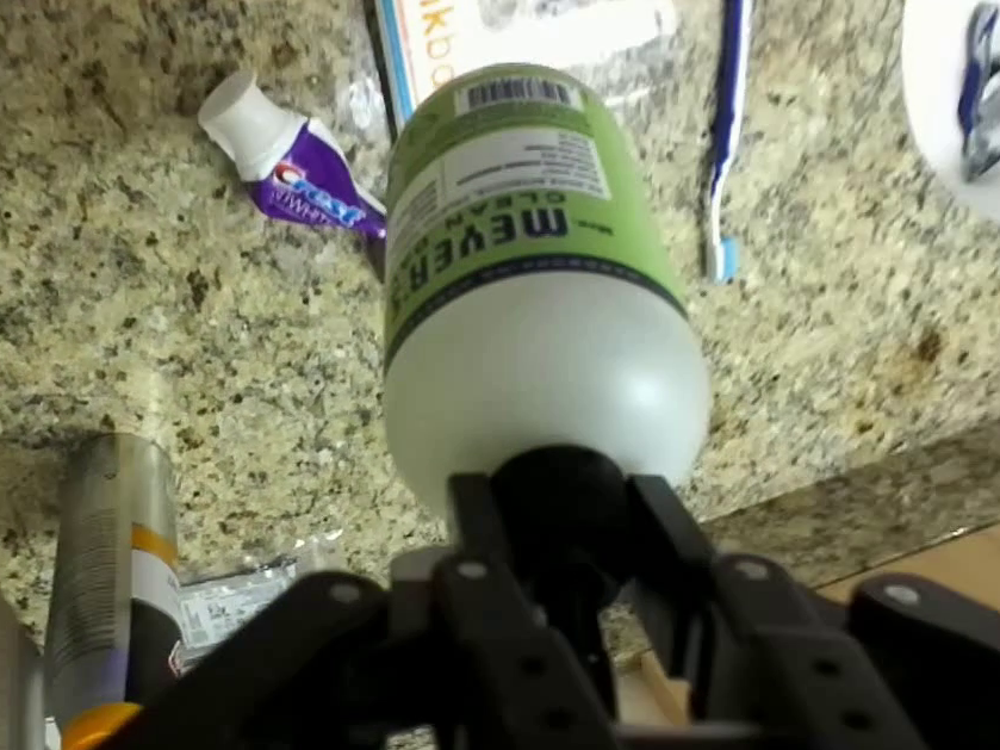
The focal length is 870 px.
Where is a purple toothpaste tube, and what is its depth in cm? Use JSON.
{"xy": [318, 186], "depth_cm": 36.7}
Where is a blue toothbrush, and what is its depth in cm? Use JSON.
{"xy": [725, 132], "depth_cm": 42.4}
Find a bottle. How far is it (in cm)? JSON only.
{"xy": [533, 225], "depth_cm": 17.0}
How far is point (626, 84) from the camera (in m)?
0.405
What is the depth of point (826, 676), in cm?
9.6
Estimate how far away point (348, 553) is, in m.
0.502
